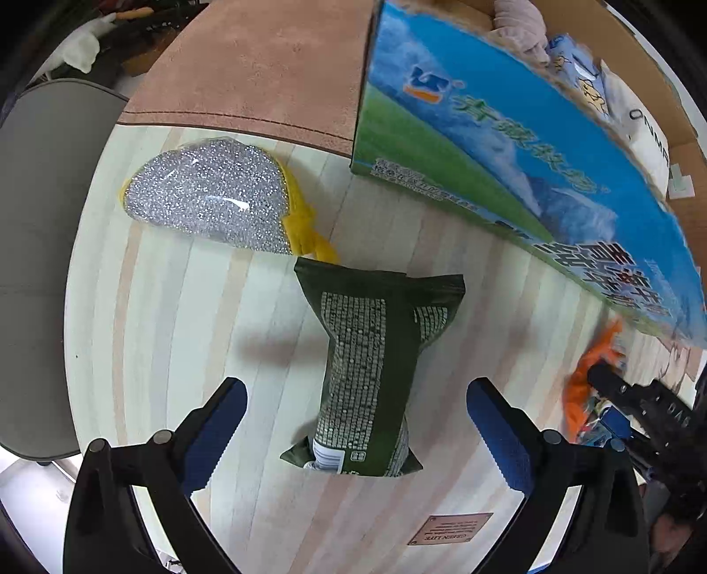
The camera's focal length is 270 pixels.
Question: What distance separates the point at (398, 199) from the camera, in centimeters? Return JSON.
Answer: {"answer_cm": 14.0}

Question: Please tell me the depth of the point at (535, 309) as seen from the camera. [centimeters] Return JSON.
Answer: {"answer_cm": 15.2}

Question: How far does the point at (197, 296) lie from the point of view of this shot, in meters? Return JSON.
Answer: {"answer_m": 0.137}

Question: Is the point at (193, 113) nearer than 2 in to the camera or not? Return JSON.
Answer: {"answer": false}

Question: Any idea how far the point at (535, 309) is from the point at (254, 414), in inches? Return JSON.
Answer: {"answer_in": 7.5}

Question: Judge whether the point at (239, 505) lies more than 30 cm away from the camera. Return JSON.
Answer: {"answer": false}

